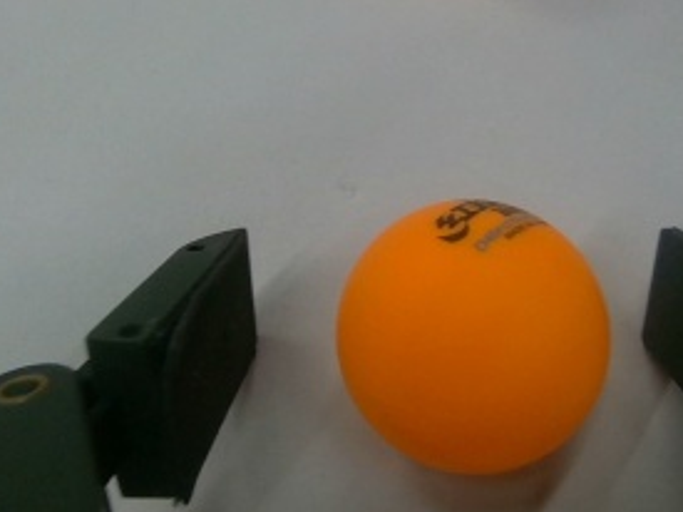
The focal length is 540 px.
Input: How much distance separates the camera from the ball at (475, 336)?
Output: That's 64 millimetres.
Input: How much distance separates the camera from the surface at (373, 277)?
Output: That's 73 millimetres.
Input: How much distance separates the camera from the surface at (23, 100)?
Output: That's 141 millimetres.
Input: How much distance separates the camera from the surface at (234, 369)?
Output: That's 85 millimetres.
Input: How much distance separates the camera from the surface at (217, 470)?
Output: That's 95 millimetres.
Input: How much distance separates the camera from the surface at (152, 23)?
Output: That's 149 millimetres.
